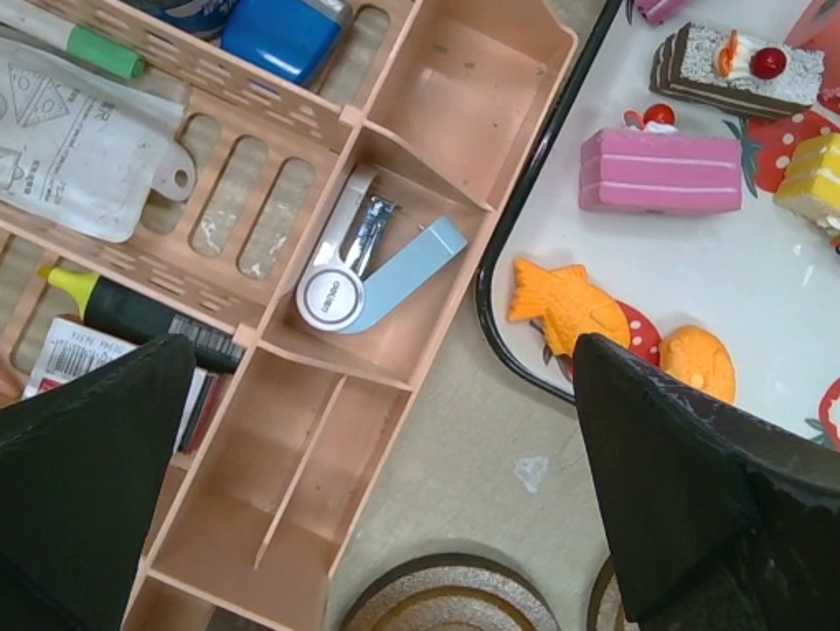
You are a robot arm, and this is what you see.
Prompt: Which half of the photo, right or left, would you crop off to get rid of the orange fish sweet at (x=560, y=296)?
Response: right

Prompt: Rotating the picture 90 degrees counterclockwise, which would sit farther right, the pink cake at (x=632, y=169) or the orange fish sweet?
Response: the orange fish sweet

